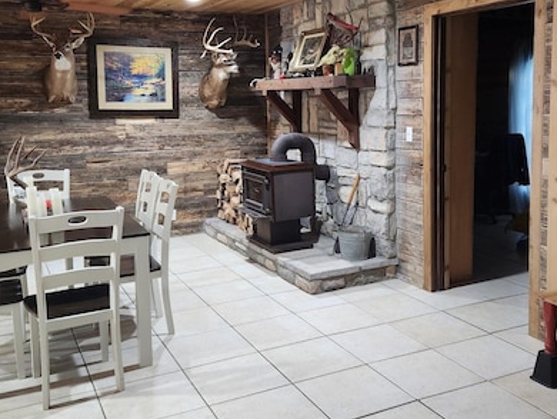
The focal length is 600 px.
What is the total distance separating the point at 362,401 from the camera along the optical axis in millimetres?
2948

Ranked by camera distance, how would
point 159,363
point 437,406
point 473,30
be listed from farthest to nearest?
point 473,30 > point 159,363 > point 437,406

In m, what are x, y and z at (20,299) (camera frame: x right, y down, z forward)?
(-1.33, 0.46, 3.19)

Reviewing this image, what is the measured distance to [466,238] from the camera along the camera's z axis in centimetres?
467

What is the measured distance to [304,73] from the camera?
532 centimetres

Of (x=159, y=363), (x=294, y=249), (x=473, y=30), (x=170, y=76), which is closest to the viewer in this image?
(x=159, y=363)

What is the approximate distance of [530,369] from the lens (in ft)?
10.5

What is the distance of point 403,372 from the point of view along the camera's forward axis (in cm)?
322

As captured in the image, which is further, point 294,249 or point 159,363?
point 294,249

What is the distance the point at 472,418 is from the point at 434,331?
1028mm

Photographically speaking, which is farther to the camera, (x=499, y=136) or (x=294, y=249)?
(x=499, y=136)

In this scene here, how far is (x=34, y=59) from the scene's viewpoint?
5.73m

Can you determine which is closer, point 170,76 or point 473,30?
point 473,30

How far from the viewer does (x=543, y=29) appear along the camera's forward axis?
3.31m

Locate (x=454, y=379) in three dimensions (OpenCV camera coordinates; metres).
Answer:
(0.91, 0.87, 3.13)

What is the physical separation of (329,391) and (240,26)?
460cm

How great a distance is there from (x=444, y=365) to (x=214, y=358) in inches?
50.0

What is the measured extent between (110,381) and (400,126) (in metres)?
2.74

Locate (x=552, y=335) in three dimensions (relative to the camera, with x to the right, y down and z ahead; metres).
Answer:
(1.37, 0.62, 3.01)

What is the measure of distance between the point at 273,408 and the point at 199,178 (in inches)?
158

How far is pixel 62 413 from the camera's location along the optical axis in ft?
9.57

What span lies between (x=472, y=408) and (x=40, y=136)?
470cm

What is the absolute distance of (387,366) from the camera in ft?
10.8
